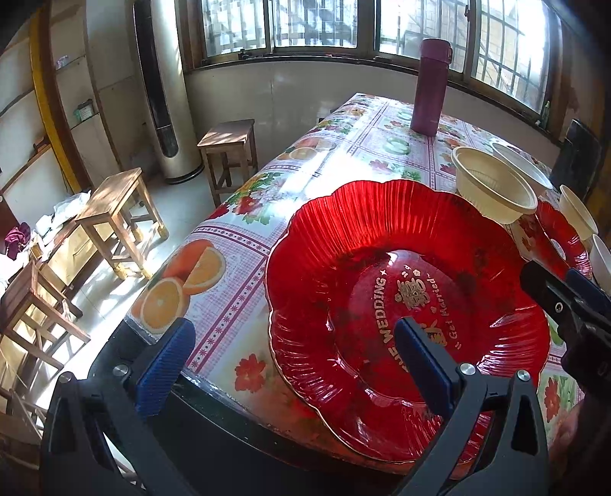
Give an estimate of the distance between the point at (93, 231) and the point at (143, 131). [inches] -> 45.1 inches.
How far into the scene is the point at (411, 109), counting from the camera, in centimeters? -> 52.7 centimeters.
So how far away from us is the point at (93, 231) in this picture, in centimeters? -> 83.8 centimeters.
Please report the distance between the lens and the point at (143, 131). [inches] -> 58.6 inches.
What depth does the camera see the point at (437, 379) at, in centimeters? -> 6.3 centimeters.
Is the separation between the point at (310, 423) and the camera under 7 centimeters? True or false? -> False.
